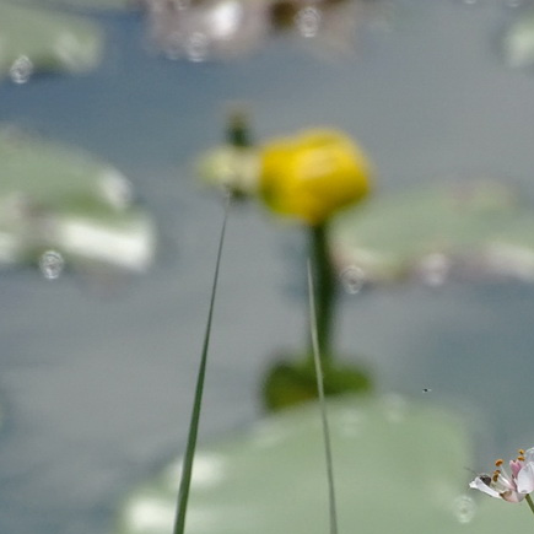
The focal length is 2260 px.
If I'm looking through this camera, how far away is the green lily pad at <386, 533>?
Answer: 36.7in
closest to cam between the white flower at <521, 475> and point <16, 25>?
Answer: The white flower at <521, 475>
Tell me how far it is between the green lily pad at <386, 533> and the yellow flower bud at <313, 174>.
Answer: 9.0in
How far is the yellow flower bud at <313, 174> from me, looking through this camera?
Answer: 42.6in
